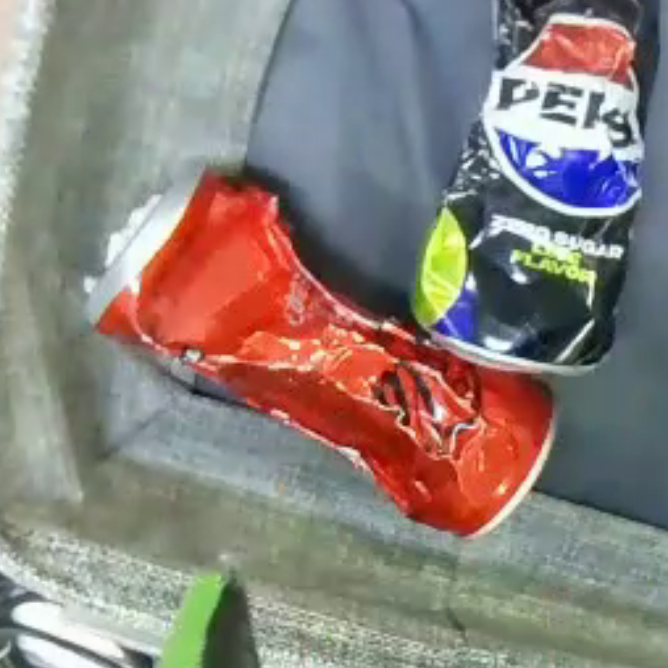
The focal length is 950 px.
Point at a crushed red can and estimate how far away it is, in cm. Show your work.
Location: (209, 287)
Opposite edges: (127, 228), (537, 473)
Apparent span = √((537 - 127)² + (473 - 228)²) = 478 px
Physical span ≈ 13.1 cm
Depth = focal length · physical span / apparent span = 950 · 13.1 / 478 = 26.0 cm
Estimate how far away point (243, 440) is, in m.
0.293
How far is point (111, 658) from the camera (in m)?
0.498
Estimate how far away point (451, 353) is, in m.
0.248
